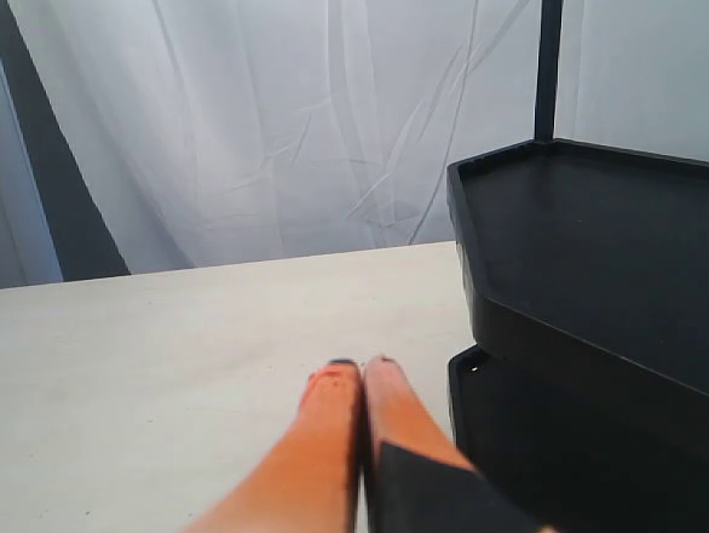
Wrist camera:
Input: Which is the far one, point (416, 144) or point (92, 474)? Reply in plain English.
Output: Point (416, 144), it's more distant.
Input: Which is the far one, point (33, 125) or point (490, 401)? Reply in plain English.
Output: Point (33, 125), it's more distant.
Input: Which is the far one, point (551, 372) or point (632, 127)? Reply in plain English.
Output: Point (632, 127), it's more distant.
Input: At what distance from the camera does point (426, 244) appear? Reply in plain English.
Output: 799 millimetres or so.
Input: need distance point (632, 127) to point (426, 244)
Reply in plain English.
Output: Approximately 325 millimetres.
